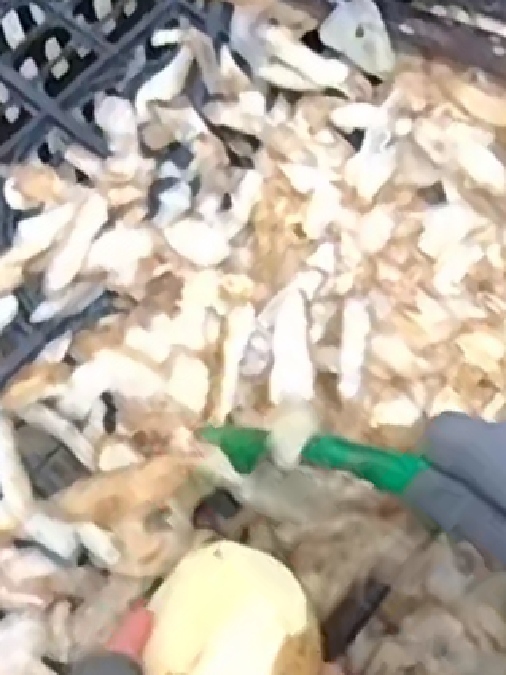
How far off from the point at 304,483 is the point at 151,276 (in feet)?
0.387

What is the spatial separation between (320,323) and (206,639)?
14.5 cm

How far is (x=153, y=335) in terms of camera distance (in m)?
0.473

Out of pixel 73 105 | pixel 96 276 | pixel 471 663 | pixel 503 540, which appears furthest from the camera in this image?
pixel 471 663

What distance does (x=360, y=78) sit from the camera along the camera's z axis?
519 millimetres

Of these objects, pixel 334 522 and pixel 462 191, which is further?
pixel 462 191

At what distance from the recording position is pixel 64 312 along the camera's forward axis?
1.584 feet

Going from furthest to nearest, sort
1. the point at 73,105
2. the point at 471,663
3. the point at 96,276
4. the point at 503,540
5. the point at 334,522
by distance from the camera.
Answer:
the point at 471,663, the point at 73,105, the point at 96,276, the point at 334,522, the point at 503,540

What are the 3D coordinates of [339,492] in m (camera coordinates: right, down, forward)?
(0.035, 0.063, 0.435)

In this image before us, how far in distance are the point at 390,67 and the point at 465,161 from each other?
0.064 metres

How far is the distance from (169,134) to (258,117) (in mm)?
43

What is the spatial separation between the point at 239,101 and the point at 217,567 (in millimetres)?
237

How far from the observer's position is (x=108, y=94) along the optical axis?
535 mm

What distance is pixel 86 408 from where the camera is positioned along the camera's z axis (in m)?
0.465

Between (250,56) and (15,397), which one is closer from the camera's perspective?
(15,397)

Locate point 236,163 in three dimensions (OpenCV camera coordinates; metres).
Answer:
(-0.008, -0.080, 0.503)

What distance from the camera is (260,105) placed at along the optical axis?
0.517 metres

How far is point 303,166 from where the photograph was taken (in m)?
0.495

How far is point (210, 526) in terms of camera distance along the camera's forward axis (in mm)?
447

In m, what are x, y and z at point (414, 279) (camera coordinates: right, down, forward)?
(0.071, -0.025, 0.475)

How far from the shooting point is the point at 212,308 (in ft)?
1.542

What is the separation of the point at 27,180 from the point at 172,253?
3.30 inches

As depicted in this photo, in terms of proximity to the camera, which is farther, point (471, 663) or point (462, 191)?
point (471, 663)
